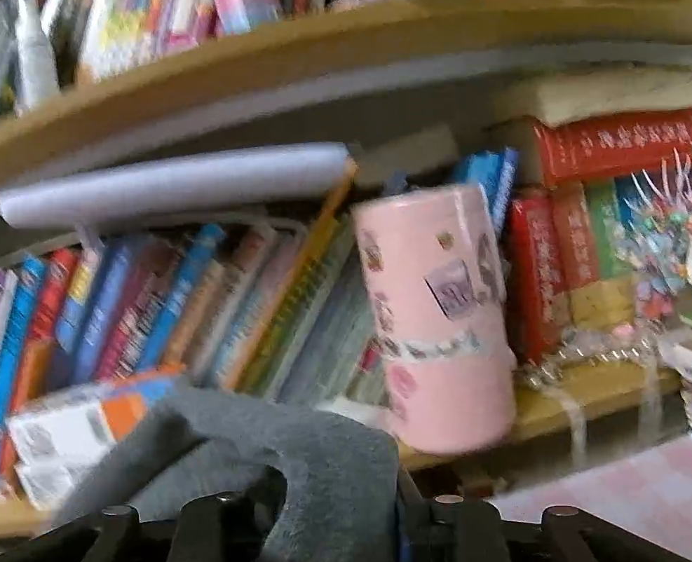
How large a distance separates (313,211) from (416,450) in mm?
185

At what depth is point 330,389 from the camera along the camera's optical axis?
397mm

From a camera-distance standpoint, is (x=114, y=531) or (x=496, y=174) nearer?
(x=114, y=531)

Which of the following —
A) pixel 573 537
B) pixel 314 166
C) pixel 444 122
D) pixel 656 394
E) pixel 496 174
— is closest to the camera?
pixel 573 537

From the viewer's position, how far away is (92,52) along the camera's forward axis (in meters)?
0.359

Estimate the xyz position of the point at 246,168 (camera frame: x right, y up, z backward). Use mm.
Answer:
(-54, 62, -280)

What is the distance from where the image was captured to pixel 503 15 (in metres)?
0.318

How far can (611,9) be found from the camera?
313mm

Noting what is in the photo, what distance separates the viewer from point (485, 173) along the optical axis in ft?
1.297

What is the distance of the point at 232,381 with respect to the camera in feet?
1.264

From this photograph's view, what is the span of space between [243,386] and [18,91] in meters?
0.299

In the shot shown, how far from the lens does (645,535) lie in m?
0.242

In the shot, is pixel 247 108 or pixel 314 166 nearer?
pixel 314 166

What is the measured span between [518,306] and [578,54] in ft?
0.764

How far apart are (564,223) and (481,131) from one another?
0.381ft

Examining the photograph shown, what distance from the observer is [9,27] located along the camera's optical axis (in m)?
0.351

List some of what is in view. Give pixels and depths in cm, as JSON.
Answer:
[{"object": "pink stickered tin", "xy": [439, 326], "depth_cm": 30.7}]

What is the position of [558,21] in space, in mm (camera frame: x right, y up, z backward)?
(158, 200, -336)
